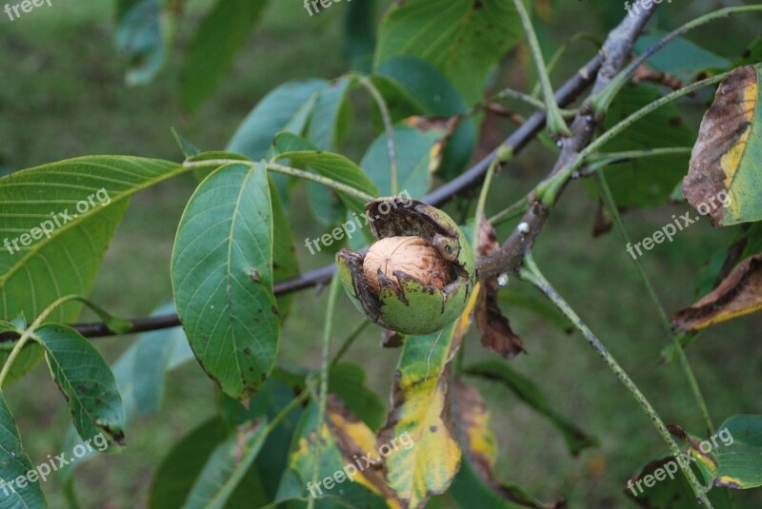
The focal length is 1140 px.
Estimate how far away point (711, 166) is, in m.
0.420
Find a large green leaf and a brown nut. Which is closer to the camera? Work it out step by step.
Large green leaf: pixel (229, 278), depth ≈ 45.4 cm
Brown nut: pixel (405, 262), depth ≈ 38.6 cm
Depths: 38.6 < 45.4
Closer to the camera: brown nut
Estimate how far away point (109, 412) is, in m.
0.458
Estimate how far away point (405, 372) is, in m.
0.479
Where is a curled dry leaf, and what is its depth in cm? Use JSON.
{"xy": [491, 306], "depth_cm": 47.0}
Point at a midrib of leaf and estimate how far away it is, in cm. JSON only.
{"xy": [229, 265], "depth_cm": 45.5}
